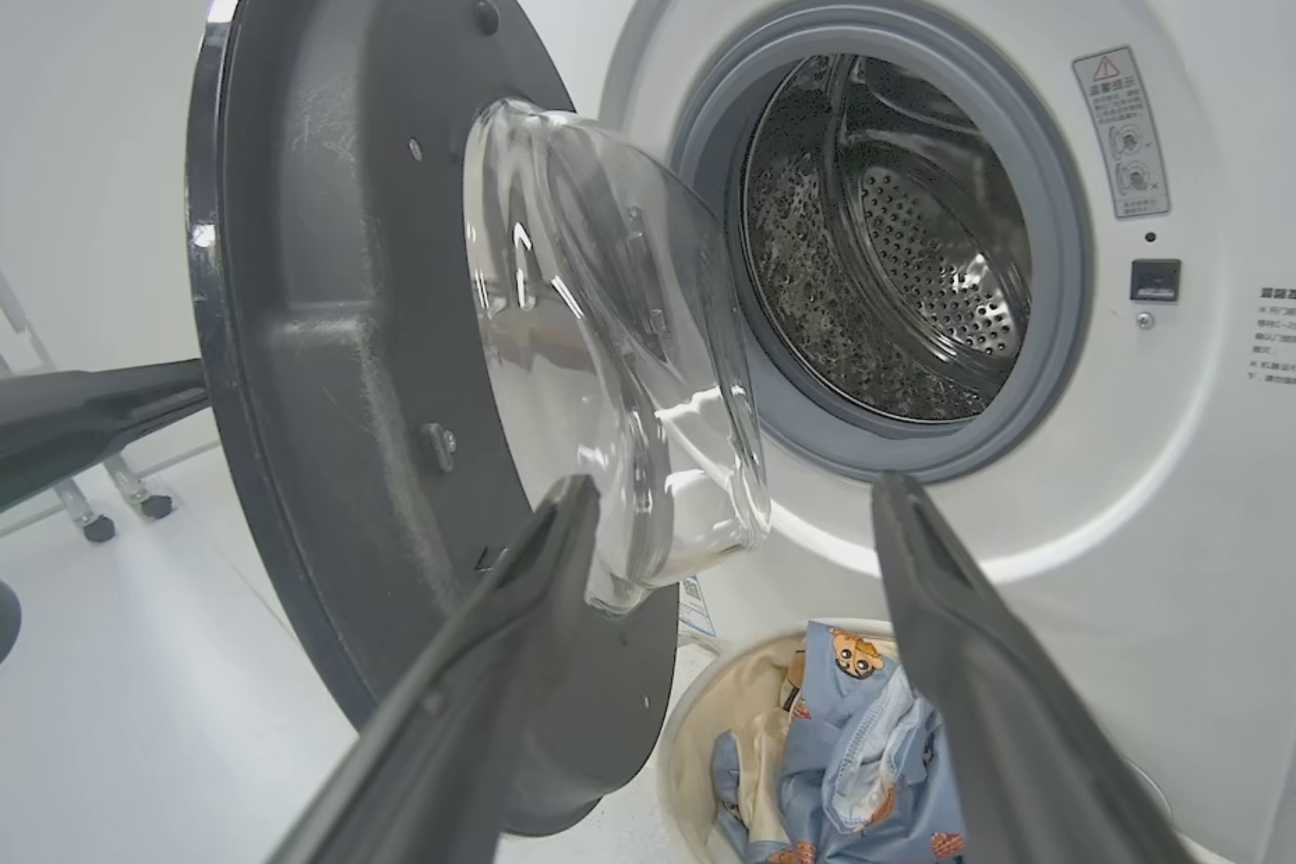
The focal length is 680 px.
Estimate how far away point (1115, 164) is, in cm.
34.0
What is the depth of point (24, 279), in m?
1.436
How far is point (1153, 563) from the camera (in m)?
0.393
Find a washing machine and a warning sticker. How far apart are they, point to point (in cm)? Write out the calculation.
Washing machine: at (1021, 122), depth ≈ 35.8 cm
Warning sticker: at (1108, 77), depth ≈ 32.6 cm
Offset across the image ≈ 3.1 cm
Depth offset = 35.8 - 32.6 = 3.2 cm
Distance = sqrt(offset across the image^2 + depth offset^2) = sqrt(3.1^2 + 3.2^2) = 4.5 cm
